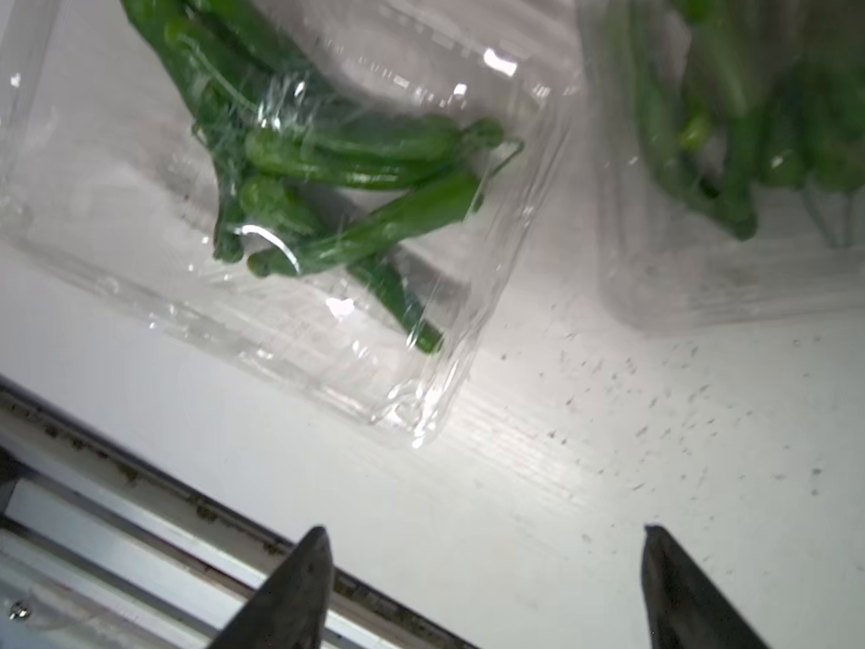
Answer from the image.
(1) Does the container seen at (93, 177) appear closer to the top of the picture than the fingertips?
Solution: yep
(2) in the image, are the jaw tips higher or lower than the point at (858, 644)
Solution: higher
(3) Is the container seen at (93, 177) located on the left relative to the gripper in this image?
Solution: yep
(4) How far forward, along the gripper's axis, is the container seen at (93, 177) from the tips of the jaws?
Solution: 14.8 cm
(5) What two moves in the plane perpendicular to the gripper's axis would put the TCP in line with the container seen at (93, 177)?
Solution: left 18.3 cm; up 3.3 cm
